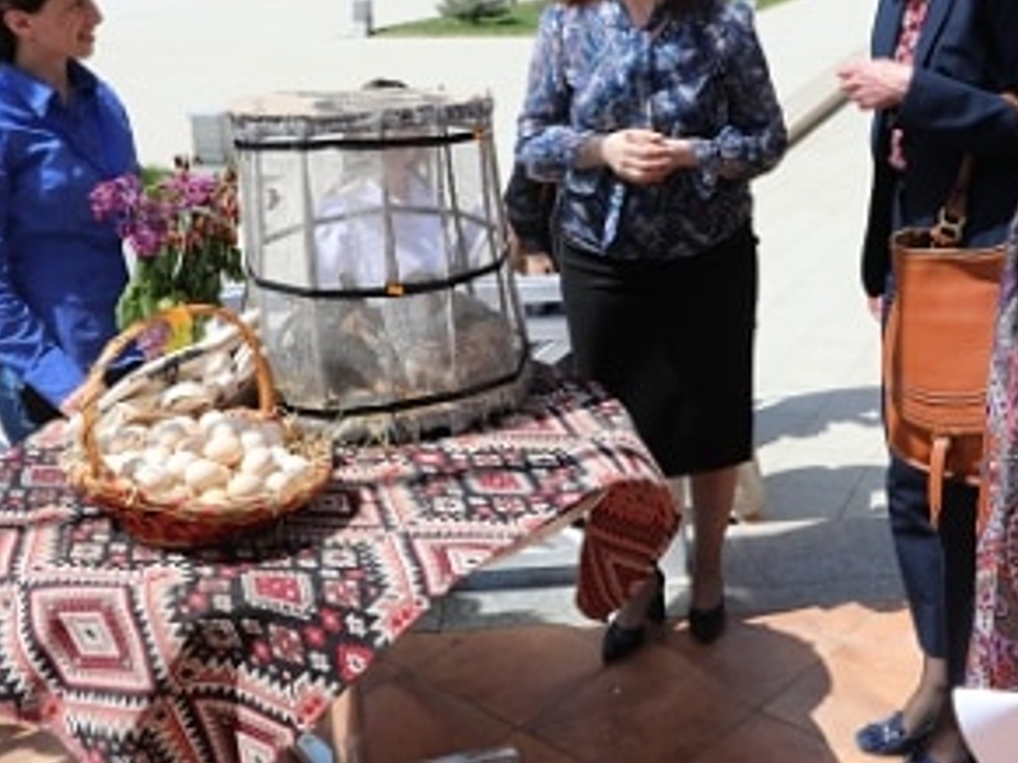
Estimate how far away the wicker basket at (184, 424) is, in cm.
168.3
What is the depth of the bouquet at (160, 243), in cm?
210.0
